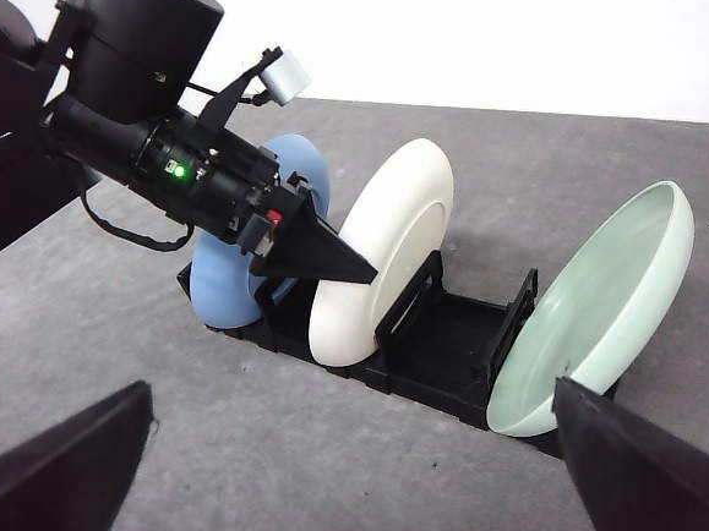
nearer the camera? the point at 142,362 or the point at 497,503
The point at 497,503
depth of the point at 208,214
13.7 inches
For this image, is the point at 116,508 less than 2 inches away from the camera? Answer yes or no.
No
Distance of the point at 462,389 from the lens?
17.9 inches
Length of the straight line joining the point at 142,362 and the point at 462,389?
13.3 inches
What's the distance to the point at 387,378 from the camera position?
18.4 inches
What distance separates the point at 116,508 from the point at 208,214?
10.5 inches
